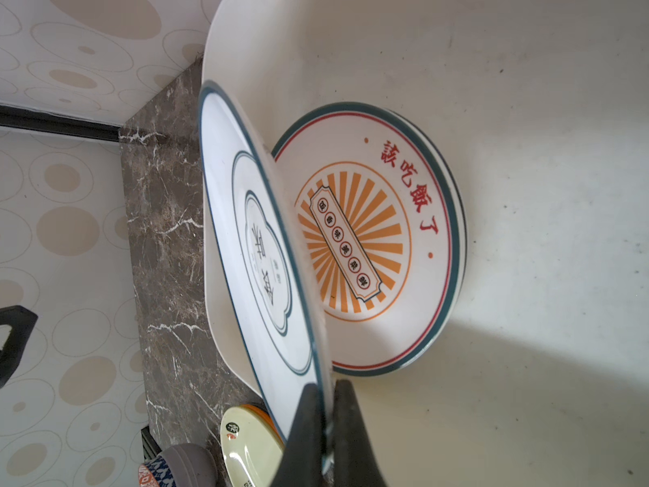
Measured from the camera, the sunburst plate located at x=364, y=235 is 7.3 inches away.
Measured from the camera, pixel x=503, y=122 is 5.7 inches away.
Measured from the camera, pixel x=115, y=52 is 15.0 inches away.
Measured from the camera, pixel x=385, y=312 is 7.2 inches away.
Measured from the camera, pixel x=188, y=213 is 16.8 inches away.
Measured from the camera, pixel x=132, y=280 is 28.6 inches away.
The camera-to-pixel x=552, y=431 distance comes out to 5.7 inches.
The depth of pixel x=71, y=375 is 25.4 inches.
